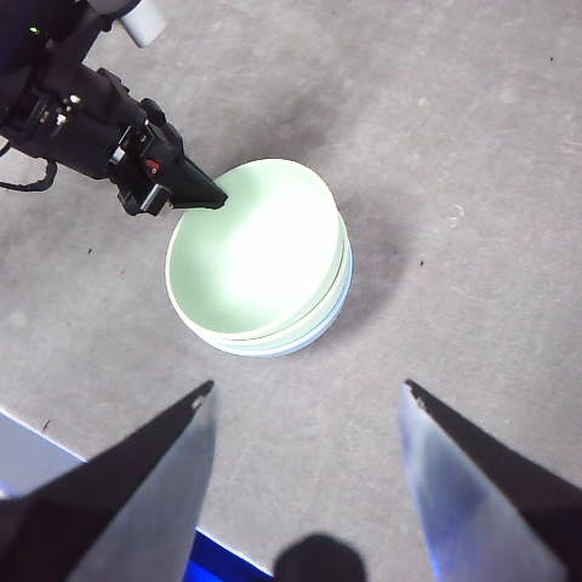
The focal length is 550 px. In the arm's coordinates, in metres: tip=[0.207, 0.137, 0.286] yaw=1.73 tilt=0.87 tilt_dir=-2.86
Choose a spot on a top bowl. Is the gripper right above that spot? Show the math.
Top bowl: pixel (250, 263)
Spot straight below the gripper: (361, 515)
Error right in the picture ≈ -0.079 m
Error up in the picture ≈ 0.180 m
Picture right, in the arm's axes = (cos(yaw), sin(yaw)) = (cos(1.73), sin(1.73)) = (-0.159, 0.987)
Picture up, in the arm's axes = (-sin(yaw), cos(yaw)) = (-0.987, -0.159)
Move = error right × picture right + error up × picture up = -0.079 × (-0.159, 0.987) + 0.180 × (-0.987, -0.159) = (-0.165, -0.107) m
Target = tip + move = (0.207, 0.137) + (-0.165, -0.107) = (0.042, 0.030) m
Length of the move = √((-0.165)² + (-0.107)²) = 0.197 m
Lined up (within 0.02 m)? 0.197 ≥ 0.02, so no
